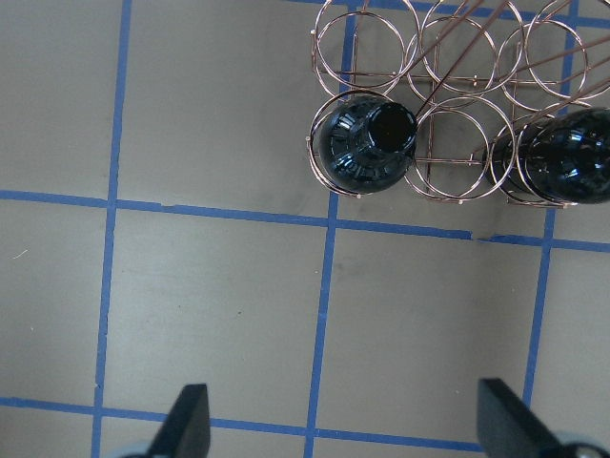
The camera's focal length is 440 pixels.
[request] Find the distance between the surface at (x=55, y=281) and the camera.
[reply] 49.6cm
[request] Find the distance between the surface at (x=467, y=231) and the camera.
[reply] 48.3cm
[request] Find the distance between the surface at (x=382, y=313) and the camera.
[reply] 49.1cm
[request] Find the distance between the surface at (x=128, y=91) and the camera.
[reply] 48.1cm
[request] Find the distance between the surface at (x=92, y=307) and the camera.
[reply] 49.7cm
[request] Find the distance between the surface at (x=380, y=273) and the camera.
[reply] 48.8cm
[request] Given 40cm, is the surface at (x=296, y=346) nearer the camera than that?
[reply] no
[request] Find the distance between the surface at (x=92, y=307) and the surface at (x=55, y=281).
[reply] 5.2cm
